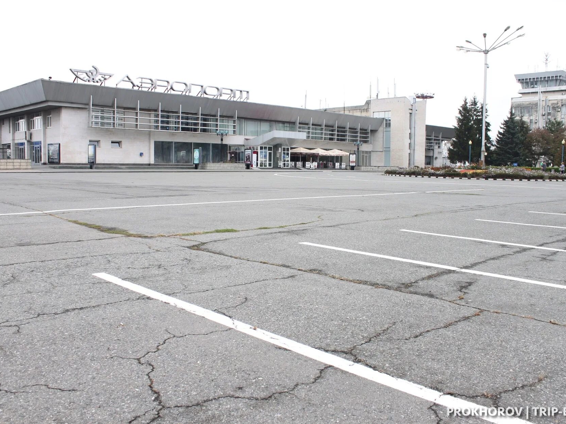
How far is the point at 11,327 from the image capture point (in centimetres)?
398

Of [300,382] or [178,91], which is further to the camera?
[178,91]

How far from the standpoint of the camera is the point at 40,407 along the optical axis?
2.79m

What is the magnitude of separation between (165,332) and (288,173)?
1743 inches

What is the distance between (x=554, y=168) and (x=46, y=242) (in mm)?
63397

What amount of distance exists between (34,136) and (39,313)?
5812 cm

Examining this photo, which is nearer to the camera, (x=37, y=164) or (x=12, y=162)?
(x=12, y=162)

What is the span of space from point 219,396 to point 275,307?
166 cm

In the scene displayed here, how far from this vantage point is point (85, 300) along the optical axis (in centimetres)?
473

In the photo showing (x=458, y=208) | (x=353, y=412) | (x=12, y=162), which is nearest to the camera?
(x=353, y=412)

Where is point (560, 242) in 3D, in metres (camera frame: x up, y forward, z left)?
(-0.54, 8.56, -4.92)

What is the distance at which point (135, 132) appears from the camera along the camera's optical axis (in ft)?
182

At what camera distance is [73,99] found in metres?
50.0

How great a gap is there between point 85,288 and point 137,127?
174 ft

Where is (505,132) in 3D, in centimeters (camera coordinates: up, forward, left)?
(1288, 7786, -3587)

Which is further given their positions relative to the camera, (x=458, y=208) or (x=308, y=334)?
(x=458, y=208)

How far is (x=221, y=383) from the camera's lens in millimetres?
3103

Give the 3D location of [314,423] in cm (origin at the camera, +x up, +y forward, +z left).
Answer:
(-116, 267, -17)

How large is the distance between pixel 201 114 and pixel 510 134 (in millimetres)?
49217

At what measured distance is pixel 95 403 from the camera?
2.84 metres

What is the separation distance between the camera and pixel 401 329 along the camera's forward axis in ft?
13.4

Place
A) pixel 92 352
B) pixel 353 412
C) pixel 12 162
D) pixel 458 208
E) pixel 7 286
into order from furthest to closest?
1. pixel 12 162
2. pixel 458 208
3. pixel 7 286
4. pixel 92 352
5. pixel 353 412

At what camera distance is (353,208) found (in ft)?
44.7
